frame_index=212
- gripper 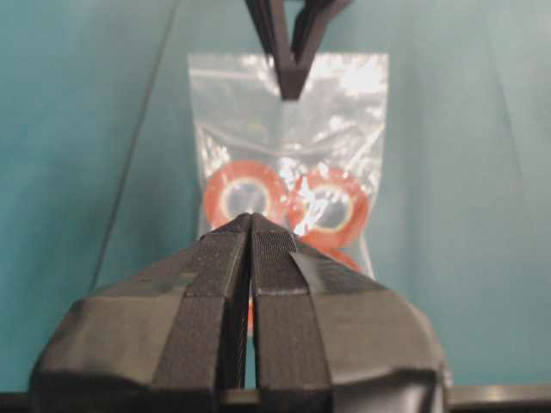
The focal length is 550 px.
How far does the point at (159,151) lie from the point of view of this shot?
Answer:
43.1 centimetres
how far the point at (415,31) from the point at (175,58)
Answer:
23.6 centimetres
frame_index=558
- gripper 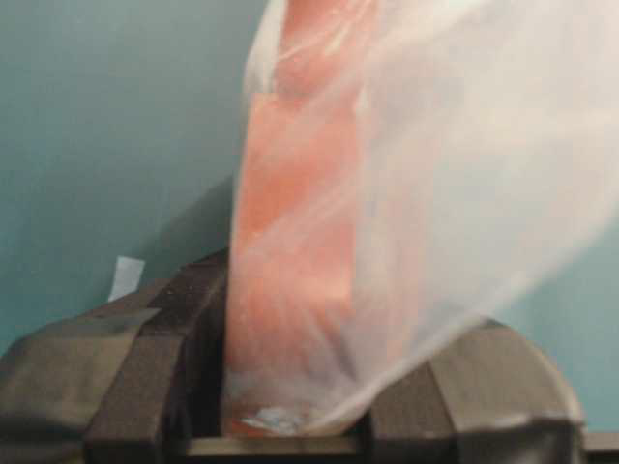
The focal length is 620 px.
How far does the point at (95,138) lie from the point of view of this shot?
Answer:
18.5 centimetres
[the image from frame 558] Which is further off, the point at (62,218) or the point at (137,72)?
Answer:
The point at (137,72)
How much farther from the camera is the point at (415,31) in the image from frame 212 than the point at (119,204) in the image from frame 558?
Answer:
36.4 centimetres
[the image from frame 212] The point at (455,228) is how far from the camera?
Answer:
39.5 centimetres
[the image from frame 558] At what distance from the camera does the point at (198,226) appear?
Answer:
17.3 centimetres
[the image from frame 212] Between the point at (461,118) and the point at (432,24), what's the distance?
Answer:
13.4 centimetres
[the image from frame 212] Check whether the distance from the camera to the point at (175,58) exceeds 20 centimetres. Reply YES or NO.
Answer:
YES
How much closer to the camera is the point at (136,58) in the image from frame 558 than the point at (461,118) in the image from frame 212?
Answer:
26.3 centimetres
